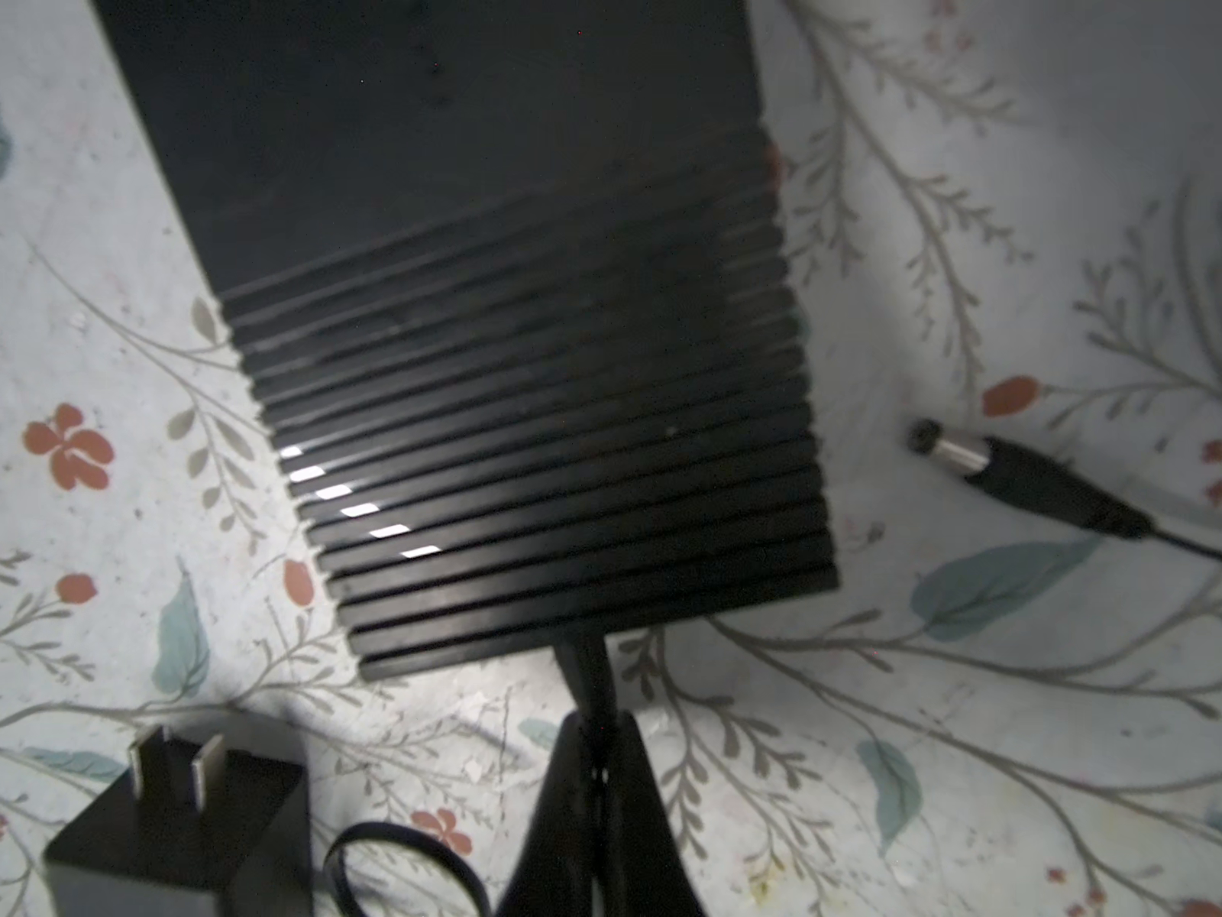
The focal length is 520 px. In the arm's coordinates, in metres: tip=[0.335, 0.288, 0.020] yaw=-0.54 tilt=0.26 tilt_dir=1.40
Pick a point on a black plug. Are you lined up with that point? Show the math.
Black plug: pixel (192, 838)
Going straight down, the gripper lands at: (599, 707)
Offset right in the image ≈ -0.074 m
Offset up in the image ≈ -0.018 m
Image right, in the arm's axes = (cos(yaw), sin(yaw)) = (cos(-0.54), sin(-0.54)) = (0.858, -0.514)
Image up, in the arm's axes = (-sin(yaw), cos(yaw)) = (0.514, 0.858)
Move = offset right × image right + offset up × image up = -0.074 × (0.858, -0.514) + (-0.018) × (0.514, 0.858) = (-0.073, 0.023) m
New position = tip + move = (0.335, 0.288) + (-0.073, 0.023) = (0.262, 0.311) m
Distance to move = √((-0.073)² + 0.023²) = 0.077 m
Lined up (within 0.02 m)? 0.077 ≥ 0.02, so no
